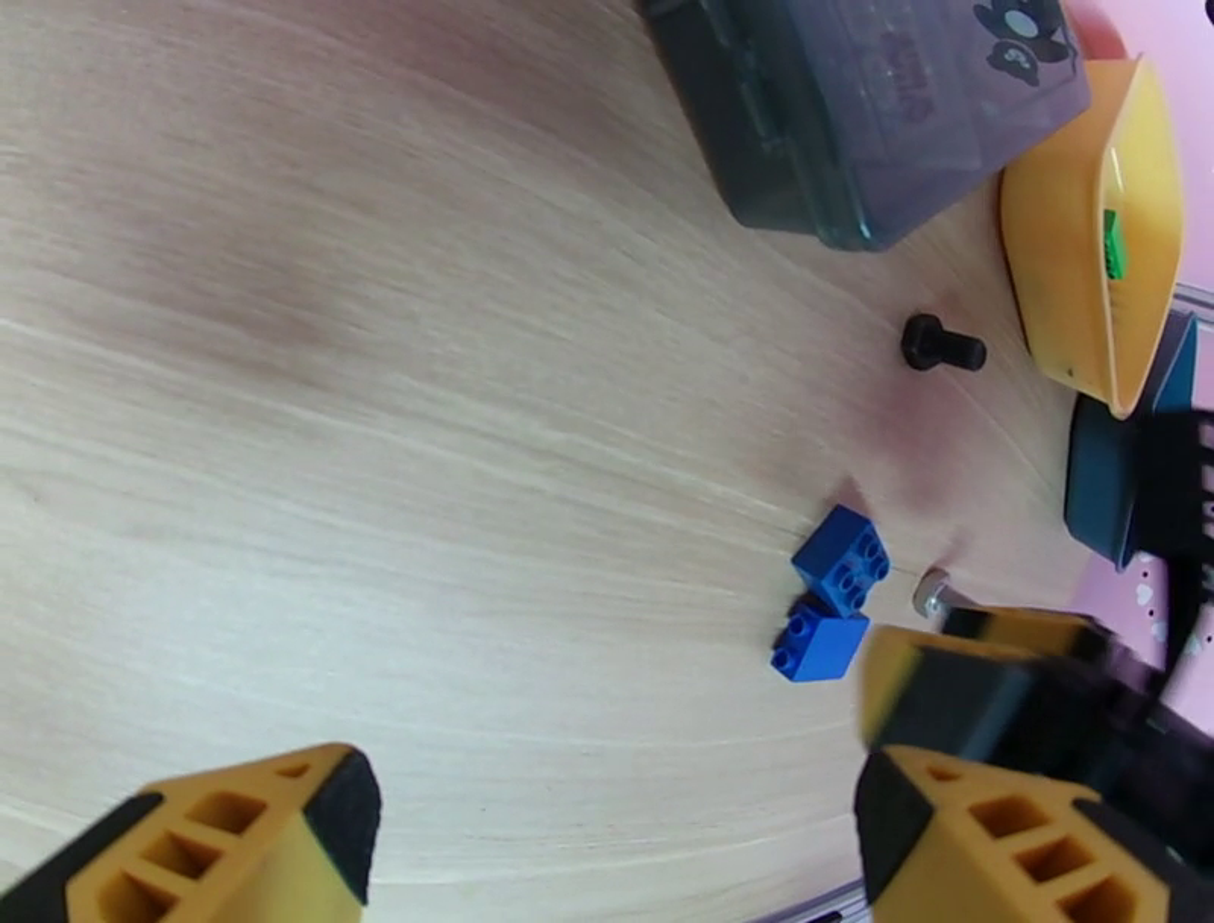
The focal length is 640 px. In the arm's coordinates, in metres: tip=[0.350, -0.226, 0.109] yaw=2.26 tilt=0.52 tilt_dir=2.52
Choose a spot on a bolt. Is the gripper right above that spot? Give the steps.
Bolt: pixel (929, 343)
Going straight down, the gripper lands at: (441, 540)
Gap right in the image ≈ 0.192 m
Gap up in the image ≈ 0.047 m
Image right, in the arm's axes = (cos(yaw), sin(yaw)) = (cos(2.26), sin(2.26)) = (-0.636, 0.772)
Image up, in the arm's axes = (-sin(yaw), cos(yaw)) = (-0.772, -0.636)
Move = gap right × image right + gap up × image up = 0.192 × (-0.636, 0.772) + 0.047 × (-0.772, -0.636) = (-0.158, 0.118) m
Goal = tip + move = (0.350, -0.226) + (-0.158, 0.118) = (0.192, -0.108) m
Distance to move = √((-0.158)² + 0.118²) = 0.197 m
Lined up (within 0.02 m)? 0.197 ≥ 0.02, so no
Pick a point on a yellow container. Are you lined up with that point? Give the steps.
Yellow container: pixel (1093, 328)
Going straight down, the gripper lands at: (441, 540)
Gap right in the image ≈ 0.277 m
Gap up in the image ≈ 0.064 m
Image right, in the arm's axes = (cos(yaw), sin(yaw)) = (cos(2.26), sin(2.26)) = (-0.636, 0.772)
Image up, in the arm's axes = (-sin(yaw), cos(yaw)) = (-0.772, -0.636)
Move = gap right × image right + gap up × image up = 0.277 × (-0.636, 0.772) + 0.064 × (-0.772, -0.636) = (-0.226, 0.173) m
Goal = tip + move = (0.350, -0.226) + (-0.226, 0.173) = (0.124, -0.053) m
Distance to move = √((-0.226)² + 0.173²) = 0.285 m
Lined up (within 0.02 m)? 0.285 ≥ 0.02, so no
